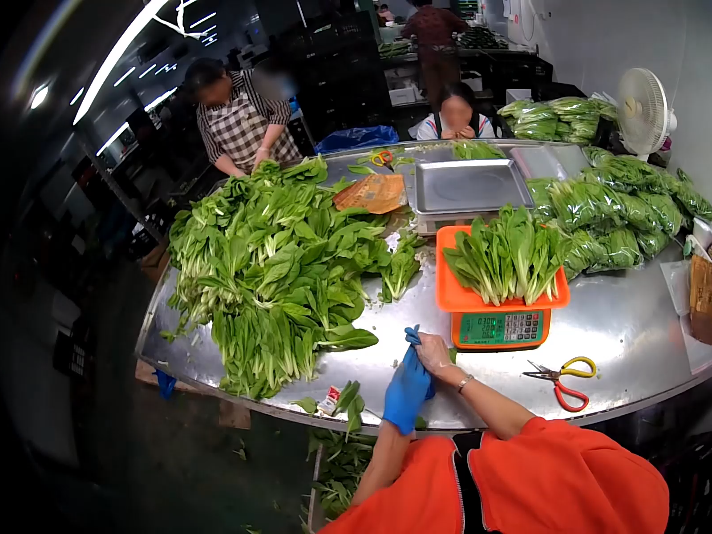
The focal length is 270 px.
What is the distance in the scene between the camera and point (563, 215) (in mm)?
571

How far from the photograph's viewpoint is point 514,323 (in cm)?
51.9

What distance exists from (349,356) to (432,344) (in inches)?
9.04

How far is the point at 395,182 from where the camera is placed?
95.5 cm

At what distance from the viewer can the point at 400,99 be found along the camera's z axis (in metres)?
2.584

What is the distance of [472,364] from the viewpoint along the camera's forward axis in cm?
56.7

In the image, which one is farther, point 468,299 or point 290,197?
point 290,197

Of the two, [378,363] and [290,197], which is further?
[290,197]

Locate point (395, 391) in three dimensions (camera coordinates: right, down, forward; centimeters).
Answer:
(6.2, 21.5, 43.4)

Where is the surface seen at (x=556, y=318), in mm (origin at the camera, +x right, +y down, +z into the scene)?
(492, 133, 539)

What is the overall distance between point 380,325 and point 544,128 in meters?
1.124

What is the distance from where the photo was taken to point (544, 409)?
435 mm

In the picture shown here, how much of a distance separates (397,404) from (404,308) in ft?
1.038

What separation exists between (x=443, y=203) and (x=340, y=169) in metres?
0.571

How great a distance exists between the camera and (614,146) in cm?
69.7

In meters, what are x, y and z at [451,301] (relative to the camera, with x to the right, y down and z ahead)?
(0.198, 0.072, 0.548)

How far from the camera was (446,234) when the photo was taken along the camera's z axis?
24.99 inches

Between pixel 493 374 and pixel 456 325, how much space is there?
0.149 metres

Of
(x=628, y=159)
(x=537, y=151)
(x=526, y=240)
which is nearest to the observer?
(x=526, y=240)

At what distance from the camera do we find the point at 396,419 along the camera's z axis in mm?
393

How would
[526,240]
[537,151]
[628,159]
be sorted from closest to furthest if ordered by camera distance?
[526,240]
[628,159]
[537,151]

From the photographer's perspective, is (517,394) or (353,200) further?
(353,200)

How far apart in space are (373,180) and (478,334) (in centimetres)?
69.4
